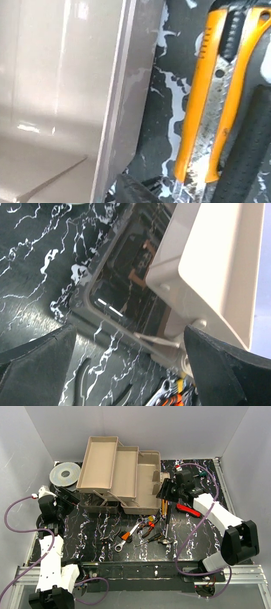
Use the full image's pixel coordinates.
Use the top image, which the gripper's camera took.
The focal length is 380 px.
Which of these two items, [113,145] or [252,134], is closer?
[113,145]

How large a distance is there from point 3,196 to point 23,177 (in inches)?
1.09

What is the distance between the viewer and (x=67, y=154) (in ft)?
0.944

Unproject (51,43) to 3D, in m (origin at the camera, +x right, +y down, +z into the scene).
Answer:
(-0.066, -0.046, 0.293)

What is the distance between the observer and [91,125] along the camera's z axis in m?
0.292

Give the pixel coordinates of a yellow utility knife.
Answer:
(220,85)

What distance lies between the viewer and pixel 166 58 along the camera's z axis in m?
0.274

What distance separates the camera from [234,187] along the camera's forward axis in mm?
268

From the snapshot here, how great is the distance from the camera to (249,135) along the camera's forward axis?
0.847ft

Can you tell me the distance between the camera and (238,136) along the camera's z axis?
0.860 feet

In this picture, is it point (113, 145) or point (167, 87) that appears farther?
point (167, 87)

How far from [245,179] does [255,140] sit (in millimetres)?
28

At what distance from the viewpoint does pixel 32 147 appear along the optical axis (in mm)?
290

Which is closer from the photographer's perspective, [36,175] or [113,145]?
[113,145]

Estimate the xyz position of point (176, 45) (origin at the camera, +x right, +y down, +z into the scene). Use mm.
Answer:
(26, -38, 271)

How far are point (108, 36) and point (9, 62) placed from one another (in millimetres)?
90

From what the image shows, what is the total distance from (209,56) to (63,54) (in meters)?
0.108

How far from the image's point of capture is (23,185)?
0.221m
